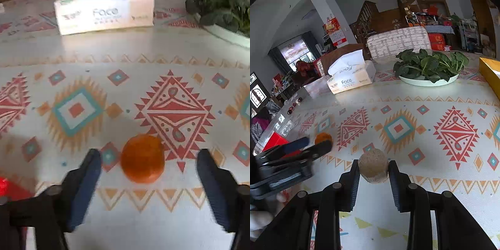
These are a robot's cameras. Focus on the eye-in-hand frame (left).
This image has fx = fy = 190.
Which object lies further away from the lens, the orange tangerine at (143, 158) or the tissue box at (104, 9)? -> tissue box
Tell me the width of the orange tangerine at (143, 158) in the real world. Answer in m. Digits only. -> 0.029
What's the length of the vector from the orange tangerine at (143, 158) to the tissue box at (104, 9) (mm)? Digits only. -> 209
